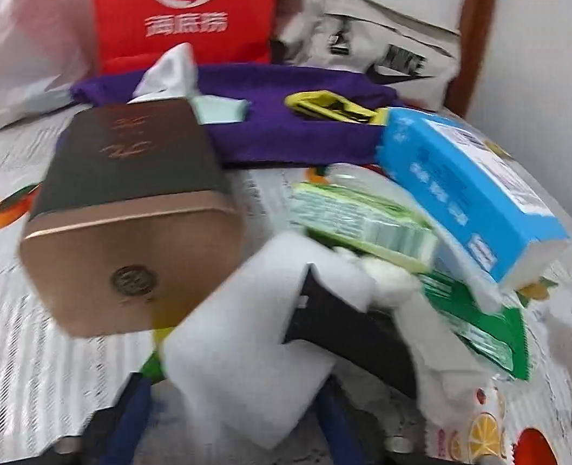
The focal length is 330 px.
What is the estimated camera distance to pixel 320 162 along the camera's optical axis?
0.260m

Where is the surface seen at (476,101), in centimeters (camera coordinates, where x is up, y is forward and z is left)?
(33.3, 66.7, -46.5)

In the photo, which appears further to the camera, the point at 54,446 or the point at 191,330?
the point at 191,330

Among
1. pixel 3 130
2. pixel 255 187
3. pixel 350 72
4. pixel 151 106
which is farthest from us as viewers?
pixel 350 72

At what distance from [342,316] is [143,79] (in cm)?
31.2

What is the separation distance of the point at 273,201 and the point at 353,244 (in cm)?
8.9

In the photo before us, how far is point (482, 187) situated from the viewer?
187mm

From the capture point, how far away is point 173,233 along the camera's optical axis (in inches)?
4.22

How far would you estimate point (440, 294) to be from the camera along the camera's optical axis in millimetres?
171

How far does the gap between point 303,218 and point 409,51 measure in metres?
0.465

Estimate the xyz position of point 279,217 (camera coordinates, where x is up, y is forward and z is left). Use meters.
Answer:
(0.009, 0.210, 0.004)

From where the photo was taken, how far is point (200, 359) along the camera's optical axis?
0.310ft

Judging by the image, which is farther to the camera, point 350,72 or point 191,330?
point 350,72

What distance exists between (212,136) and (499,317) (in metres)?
0.214

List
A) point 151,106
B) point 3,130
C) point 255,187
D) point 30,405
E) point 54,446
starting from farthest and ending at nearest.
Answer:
point 3,130
point 255,187
point 151,106
point 30,405
point 54,446

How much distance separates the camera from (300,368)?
100mm

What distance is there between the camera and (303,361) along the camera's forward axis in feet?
0.332

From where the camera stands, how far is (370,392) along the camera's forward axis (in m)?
0.129

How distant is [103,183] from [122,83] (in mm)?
284

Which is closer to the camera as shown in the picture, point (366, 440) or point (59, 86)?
point (366, 440)

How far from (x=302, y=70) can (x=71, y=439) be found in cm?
46.2

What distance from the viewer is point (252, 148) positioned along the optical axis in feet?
0.760

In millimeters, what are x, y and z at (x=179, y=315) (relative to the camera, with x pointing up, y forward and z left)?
(-35, 134, 46)
